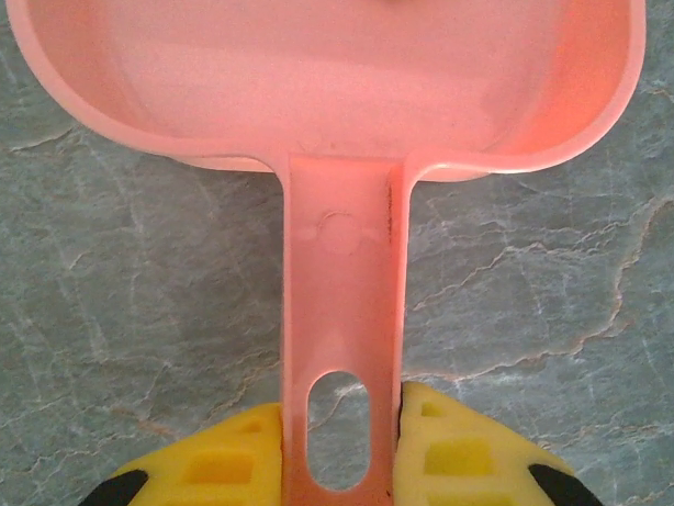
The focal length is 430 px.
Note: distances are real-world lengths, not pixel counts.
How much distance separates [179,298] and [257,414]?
54 millimetres

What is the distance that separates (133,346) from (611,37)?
0.150 meters

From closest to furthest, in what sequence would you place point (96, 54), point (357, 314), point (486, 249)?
point (357, 314), point (96, 54), point (486, 249)

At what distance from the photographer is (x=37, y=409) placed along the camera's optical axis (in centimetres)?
12.0

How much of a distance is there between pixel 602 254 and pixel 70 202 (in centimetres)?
16.2

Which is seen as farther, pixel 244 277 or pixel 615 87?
pixel 244 277

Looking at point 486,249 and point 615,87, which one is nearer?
point 615,87

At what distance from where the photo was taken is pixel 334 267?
8.9 centimetres

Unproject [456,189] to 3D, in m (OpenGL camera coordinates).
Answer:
(0.036, 0.019, -0.131)

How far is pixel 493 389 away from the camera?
14.0 centimetres

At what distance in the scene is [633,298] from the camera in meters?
0.145

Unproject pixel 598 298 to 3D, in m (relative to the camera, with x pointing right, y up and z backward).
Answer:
(0.087, -0.015, -0.143)

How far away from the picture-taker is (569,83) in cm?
11.8

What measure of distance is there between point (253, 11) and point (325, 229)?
0.239 feet

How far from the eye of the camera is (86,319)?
0.119m

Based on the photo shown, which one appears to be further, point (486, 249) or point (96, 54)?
point (486, 249)

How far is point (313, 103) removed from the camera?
0.124 m

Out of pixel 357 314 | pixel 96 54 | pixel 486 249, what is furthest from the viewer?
pixel 486 249

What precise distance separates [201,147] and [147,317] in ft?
0.196

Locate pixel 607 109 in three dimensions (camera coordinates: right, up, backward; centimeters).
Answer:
(6.1, 3.3, -9.8)

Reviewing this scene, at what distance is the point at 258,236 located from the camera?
0.124 metres

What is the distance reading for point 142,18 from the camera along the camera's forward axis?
116mm

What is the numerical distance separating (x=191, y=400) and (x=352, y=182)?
0.273 ft
